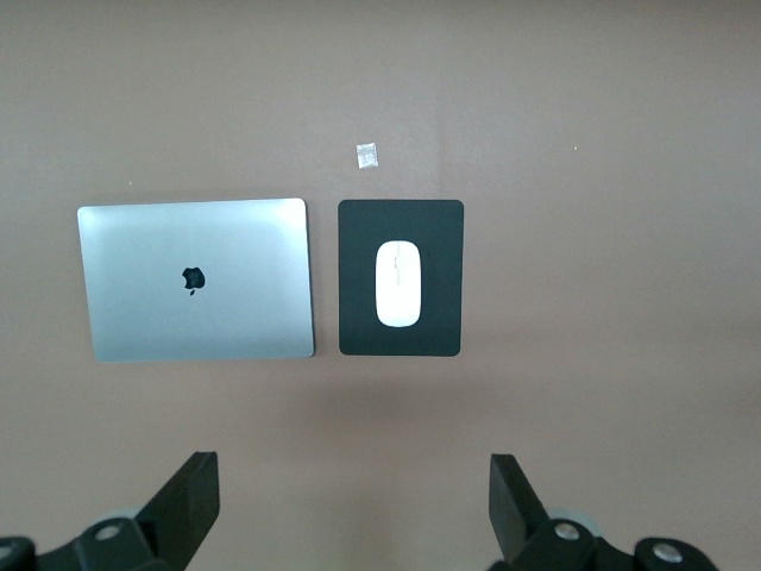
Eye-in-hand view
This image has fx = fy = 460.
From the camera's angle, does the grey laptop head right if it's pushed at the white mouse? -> Yes.
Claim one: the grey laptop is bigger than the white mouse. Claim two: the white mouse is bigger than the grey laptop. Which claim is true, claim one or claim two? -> Claim one.
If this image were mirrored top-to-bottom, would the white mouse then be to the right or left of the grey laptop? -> Right.
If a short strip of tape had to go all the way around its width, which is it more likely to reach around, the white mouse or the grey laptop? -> The white mouse.
